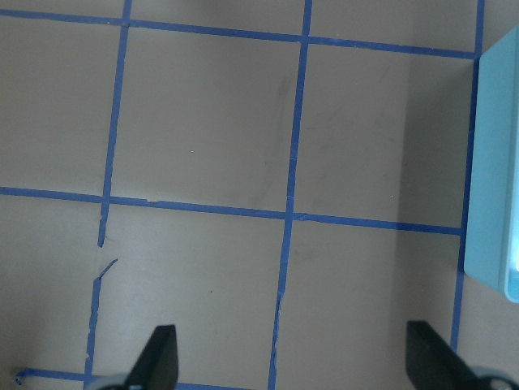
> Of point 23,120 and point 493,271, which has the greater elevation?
point 493,271
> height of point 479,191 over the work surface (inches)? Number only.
1.2
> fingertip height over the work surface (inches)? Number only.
13.6
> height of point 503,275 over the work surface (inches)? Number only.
3.7
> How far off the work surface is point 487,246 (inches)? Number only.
2.2
